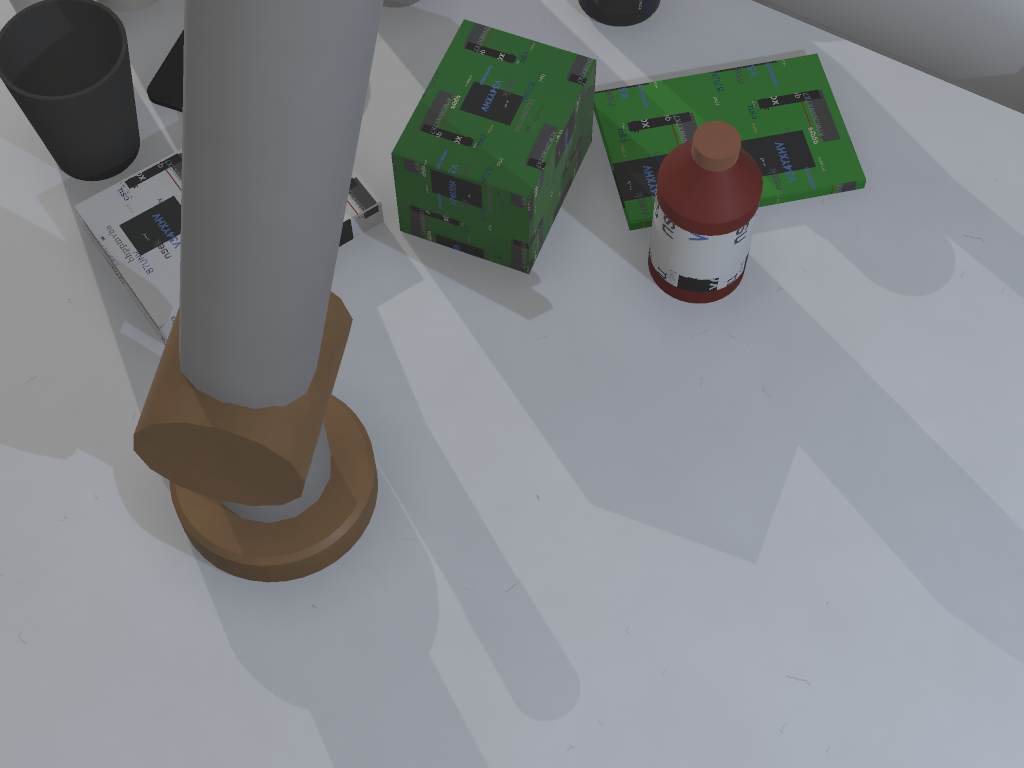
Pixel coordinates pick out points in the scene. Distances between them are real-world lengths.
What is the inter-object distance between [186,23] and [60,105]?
489 millimetres

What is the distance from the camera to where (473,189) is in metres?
1.082

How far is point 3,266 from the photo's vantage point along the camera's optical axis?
1152 mm

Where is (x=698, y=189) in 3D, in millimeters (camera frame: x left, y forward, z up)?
(-119, 1042, 124)

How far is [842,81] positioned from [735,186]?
236 mm

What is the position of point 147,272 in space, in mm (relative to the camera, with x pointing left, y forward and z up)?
(249, 1121, 76)

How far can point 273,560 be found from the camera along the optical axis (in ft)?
3.306

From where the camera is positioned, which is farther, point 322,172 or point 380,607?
point 380,607

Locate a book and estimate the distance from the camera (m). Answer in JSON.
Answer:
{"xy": [749, 98], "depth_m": 1.208}

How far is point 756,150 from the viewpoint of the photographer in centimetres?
118.5

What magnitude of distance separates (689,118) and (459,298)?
0.732 feet

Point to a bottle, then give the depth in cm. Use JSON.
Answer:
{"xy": [704, 215], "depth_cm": 104.7}

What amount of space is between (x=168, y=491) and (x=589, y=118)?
393 mm

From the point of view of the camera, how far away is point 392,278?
1146 mm

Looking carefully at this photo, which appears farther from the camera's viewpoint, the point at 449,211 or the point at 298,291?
the point at 449,211

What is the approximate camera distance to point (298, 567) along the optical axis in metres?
1.019

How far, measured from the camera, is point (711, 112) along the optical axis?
120.2cm

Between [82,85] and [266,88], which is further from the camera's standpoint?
[82,85]

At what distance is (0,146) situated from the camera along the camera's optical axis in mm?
1203
